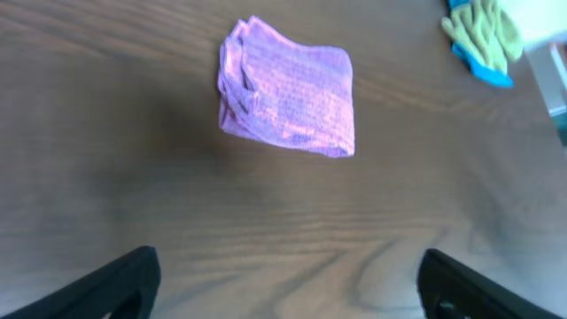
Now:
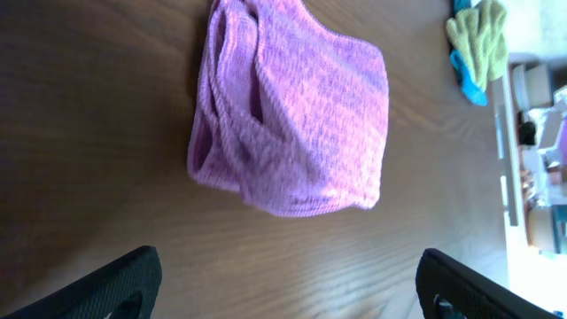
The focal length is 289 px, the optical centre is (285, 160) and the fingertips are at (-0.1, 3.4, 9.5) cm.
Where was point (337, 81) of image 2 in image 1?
[299, 69]
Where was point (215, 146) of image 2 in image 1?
[229, 108]
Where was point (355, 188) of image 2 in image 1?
[320, 128]
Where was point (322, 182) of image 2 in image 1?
[291, 122]
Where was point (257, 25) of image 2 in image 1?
[242, 46]
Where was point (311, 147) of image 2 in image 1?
[282, 104]
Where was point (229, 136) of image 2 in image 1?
[232, 99]
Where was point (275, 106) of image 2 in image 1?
[252, 81]
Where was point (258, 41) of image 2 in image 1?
[242, 54]
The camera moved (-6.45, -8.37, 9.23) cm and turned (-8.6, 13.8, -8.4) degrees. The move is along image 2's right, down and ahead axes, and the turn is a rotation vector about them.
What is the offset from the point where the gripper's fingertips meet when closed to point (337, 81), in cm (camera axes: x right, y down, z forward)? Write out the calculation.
Match in image 1: (299, 69)
Lens distortion: small
Corrected for the turn = (299, 69) rotated by (8.6, -13.8, 8.4) degrees = (245, 15)
Shift in x = 245 - 337 = -92 px
Pixels from centre = 245 - 285 = -40 px
Depth = (focal length * move right - pixels from centre * move ahead) / shift = (289 * (-6.45) - (-40) * 9.23) / (-92) = (-1864.05 - (-369.2)) / (-92) = -1494.85 / (-92) = 16.2 cm
Right of the camera = (x - centre x) * depth / focal length = (337 - 285) * 16.2 / 289 = 2.9 cm
Down from the camera = (y - centre y) * depth / focal length = (81 - 160) * 16.2 / 289 = -4.4 cm
From the fingertips = (right, down, depth) - fingertips = (2.9, -4.4, 16.2) - (-0.1, 3.4, 9.5) = (3.0, -7.8, 6.7) cm
Between the fingers? no
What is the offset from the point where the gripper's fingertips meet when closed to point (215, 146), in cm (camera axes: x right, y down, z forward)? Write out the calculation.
Match in image 1: (229, 108)
Lens distortion: small
Corrected for the turn = (229, 108) rotated by (8.6, -13.8, 8.4) degrees = (160, 41)
Shift in y = 41 - 146 = -105 px
Pixels from centre = 41 - 160 = -119 px
Depth = (focal length * move down - pixels from centre * move ahead) / shift = (289 * (-8.37) - (-119) * 9.23) / (-105) = (-2418.93 - (-1098.37)) / (-105) = -1320.56 / (-105) = 12.6 cm
Right of the camera = (x - centre x) * depth / focal length = (215 - 285) * 12.6 / 289 = -3.1 cm
Down from the camera = (y - centre y) * depth / focal length = (146 - 160) * 12.6 / 289 = -0.6 cm
From the fingertips = (right, down, depth) - fingertips = (-3.1, -0.6, 12.6) - (-0.1, 3.4, 9.5) = (-3.0, -4.0, 3.1) cm
Between the fingers? no
